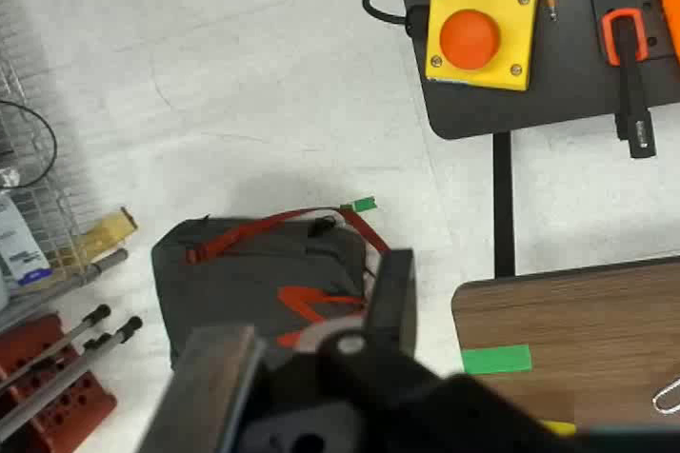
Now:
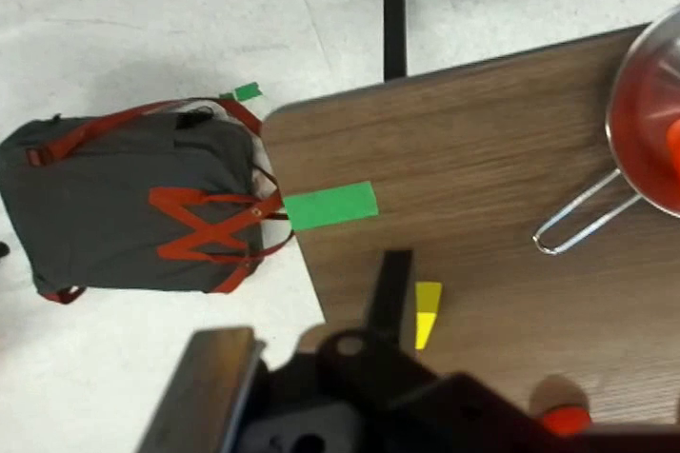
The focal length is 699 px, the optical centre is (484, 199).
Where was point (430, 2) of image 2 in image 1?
[529, 140]
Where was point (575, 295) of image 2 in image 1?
out of view
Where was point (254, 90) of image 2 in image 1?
[370, 203]
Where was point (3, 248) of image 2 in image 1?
[137, 322]
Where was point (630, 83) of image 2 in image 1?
out of view
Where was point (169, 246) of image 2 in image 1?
[289, 336]
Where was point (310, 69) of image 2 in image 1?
[420, 189]
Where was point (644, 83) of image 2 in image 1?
out of view
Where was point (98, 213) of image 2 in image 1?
[234, 303]
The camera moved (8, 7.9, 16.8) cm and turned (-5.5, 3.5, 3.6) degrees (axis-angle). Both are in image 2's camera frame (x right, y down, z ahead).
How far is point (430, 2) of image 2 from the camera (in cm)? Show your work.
In image 1: (529, 140)
Lens distortion: small
Corrected for the turn = (529, 140) rotated by (5.5, -3.5, -3.6) degrees = (481, 70)
Parallax in y = 70 - 2 = 68 px
Pixels from centre = 70 - 199 = -129 px
Depth = (focal length * move down - pixels from centre * move ahead) / parallax = (699 * 7.9 - (-129) * 16.8) / 68 = (5522.1 - (-2167.2)) / 68 = 7689.3 / 68 = 113.1 cm
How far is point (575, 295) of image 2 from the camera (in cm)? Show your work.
In image 1: out of view, so can't triangulate
Estimated depth ≈ 47.4 cm
